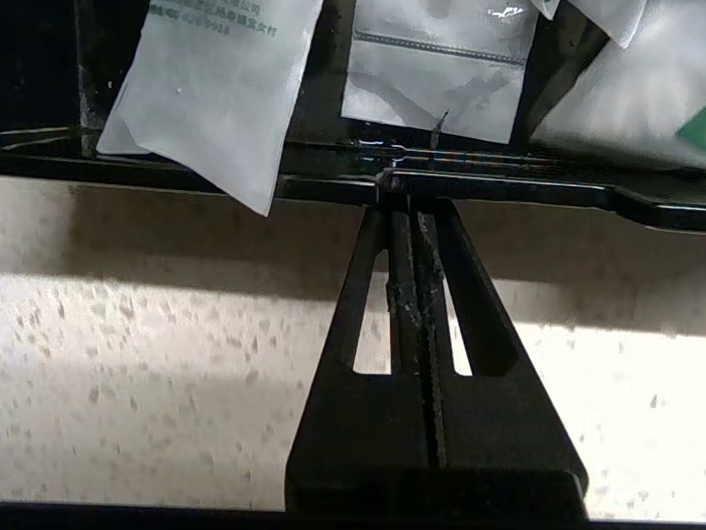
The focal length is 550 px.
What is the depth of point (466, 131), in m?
0.138
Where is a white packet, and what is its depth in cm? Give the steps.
Pixel: (443, 30)
Opposite edges: (356, 9), (533, 33)
Apparent size = √((533 - 356)² + (33 - 9)²) = 179 px
Physical size ≈ 4.3 cm
Distance from the camera = focal length × physical size / apparent size = 550 × 4.3 / 179 = 13.2 cm
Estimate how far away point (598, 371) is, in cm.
15.6
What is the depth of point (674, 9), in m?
0.111
